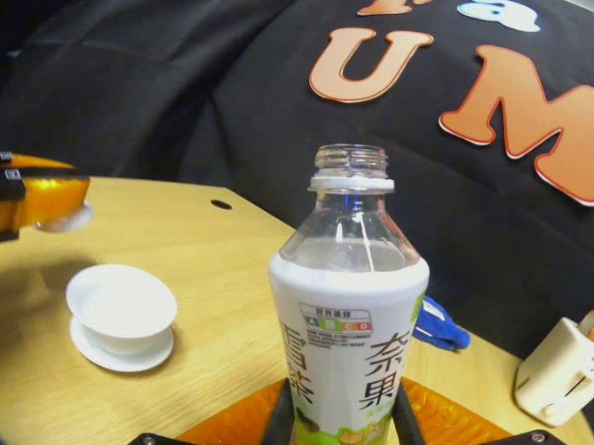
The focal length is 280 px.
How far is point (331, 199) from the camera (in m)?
0.10
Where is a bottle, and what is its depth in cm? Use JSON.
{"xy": [347, 265], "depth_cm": 8.6}
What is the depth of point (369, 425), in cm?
10.9
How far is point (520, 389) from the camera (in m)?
0.32
